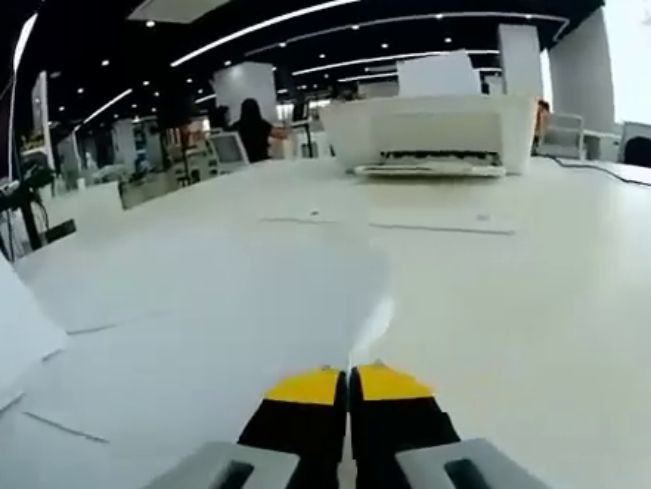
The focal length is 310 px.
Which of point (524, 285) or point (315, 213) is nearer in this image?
point (524, 285)

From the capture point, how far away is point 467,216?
32.0 centimetres

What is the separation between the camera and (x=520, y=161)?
49.1cm

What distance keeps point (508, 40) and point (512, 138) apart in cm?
542.6

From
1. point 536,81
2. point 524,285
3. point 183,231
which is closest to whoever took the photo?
point 524,285

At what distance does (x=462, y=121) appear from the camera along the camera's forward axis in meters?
0.502

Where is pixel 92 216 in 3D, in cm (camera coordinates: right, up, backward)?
(-152.4, 15.6, -160.9)

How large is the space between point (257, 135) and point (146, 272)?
279.4 cm

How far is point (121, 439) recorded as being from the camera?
10.1cm

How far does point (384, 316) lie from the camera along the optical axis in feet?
0.590

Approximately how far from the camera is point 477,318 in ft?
0.530

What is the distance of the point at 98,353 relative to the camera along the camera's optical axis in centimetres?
15.9

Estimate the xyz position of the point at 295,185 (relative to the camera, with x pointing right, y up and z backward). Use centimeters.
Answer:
(-5.9, 11.6, -60.9)

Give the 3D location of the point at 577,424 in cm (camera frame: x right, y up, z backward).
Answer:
(9.9, -7.6, -7.8)

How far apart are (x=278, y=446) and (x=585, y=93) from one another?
572.5 centimetres

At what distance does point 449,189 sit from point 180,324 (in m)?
0.403

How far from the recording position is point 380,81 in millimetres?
4992

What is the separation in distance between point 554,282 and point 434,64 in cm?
76.5

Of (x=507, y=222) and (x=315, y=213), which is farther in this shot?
(x=315, y=213)

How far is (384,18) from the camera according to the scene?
415.7 centimetres

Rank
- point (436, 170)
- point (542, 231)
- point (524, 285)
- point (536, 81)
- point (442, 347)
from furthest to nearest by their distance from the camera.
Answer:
point (536, 81) > point (436, 170) > point (542, 231) > point (524, 285) > point (442, 347)

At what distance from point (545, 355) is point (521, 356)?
0.013m
